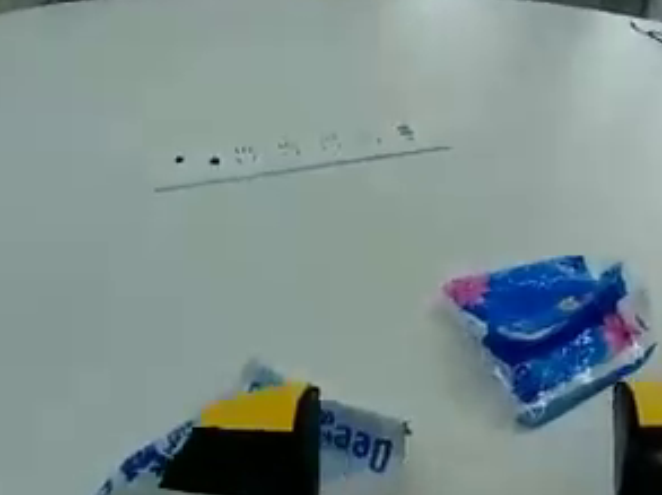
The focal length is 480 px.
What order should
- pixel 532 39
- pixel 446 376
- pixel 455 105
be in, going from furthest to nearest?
pixel 532 39 → pixel 455 105 → pixel 446 376

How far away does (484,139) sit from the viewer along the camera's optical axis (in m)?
0.48

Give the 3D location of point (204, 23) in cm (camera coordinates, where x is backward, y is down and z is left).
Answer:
(-66.7, -33.0, 21.5)

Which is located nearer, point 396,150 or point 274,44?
point 396,150

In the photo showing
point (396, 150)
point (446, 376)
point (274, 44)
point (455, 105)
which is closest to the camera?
point (446, 376)

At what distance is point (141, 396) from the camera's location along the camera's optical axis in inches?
10.08

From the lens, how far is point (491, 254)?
0.36 meters

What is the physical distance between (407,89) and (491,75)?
0.507 ft

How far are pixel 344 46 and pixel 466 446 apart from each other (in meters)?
0.56

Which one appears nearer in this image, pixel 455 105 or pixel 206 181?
pixel 206 181

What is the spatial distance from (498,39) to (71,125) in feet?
2.29

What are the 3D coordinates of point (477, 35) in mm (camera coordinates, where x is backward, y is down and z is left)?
(-757, -379, -250)

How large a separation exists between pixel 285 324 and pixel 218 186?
0.487ft

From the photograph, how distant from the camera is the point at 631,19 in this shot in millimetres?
1168

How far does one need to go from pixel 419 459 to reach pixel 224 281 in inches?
6.69

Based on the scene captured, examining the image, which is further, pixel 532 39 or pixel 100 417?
pixel 532 39

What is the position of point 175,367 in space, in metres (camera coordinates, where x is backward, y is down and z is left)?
(-0.273, 0.073, 0.097)

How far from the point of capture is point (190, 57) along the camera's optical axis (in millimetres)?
571

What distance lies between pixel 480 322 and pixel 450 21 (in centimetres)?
71.0

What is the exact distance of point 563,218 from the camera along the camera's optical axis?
0.40 metres

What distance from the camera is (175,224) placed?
35.7 centimetres

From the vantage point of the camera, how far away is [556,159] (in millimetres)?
468

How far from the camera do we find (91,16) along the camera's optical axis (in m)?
0.68
